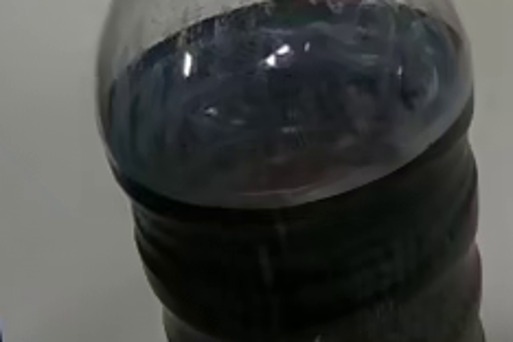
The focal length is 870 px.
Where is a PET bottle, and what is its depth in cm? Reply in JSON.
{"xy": [299, 209], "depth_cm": 13.2}
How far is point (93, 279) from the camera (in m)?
0.297
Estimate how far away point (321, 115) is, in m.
0.131
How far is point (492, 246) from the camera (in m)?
0.286
